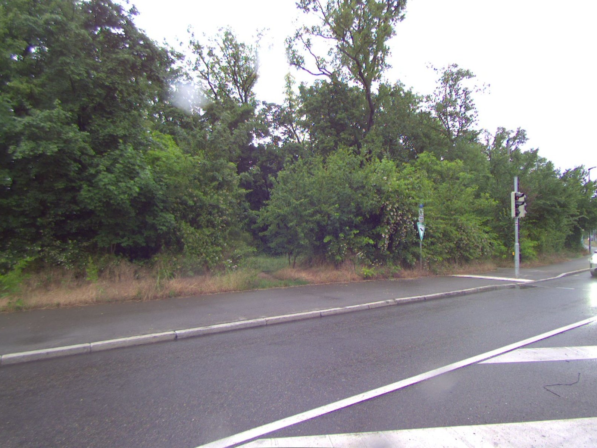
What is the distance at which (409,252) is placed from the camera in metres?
14.6

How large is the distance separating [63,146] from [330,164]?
29.1 ft

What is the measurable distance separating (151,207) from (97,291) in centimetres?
325

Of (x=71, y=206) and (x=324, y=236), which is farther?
(x=324, y=236)

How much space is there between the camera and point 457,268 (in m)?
16.3

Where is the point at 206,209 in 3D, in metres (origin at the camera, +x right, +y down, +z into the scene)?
(-3.08, -0.46, 12.33)

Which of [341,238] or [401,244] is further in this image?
[401,244]

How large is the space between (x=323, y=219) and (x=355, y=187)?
7.50ft

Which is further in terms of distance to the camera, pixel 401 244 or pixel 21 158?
pixel 401 244

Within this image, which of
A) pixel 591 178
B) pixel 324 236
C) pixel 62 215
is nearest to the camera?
pixel 62 215

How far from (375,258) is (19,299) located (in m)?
11.2

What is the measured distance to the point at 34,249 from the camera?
34.6ft

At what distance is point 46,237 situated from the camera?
1020 centimetres

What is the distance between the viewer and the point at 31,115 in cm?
872

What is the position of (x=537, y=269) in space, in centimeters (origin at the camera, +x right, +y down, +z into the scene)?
(1051, 193, 1608)

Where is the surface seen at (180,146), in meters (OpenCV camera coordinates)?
(-3.89, -2.45, 12.17)

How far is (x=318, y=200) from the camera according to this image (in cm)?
1356

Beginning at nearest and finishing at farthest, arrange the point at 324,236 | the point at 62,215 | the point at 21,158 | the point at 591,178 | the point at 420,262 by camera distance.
the point at 21,158, the point at 62,215, the point at 324,236, the point at 420,262, the point at 591,178

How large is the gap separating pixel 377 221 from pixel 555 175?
14301mm

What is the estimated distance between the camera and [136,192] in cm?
1045

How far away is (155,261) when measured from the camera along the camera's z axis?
1127cm

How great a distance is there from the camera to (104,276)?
10.7 metres

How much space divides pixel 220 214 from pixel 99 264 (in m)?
3.91
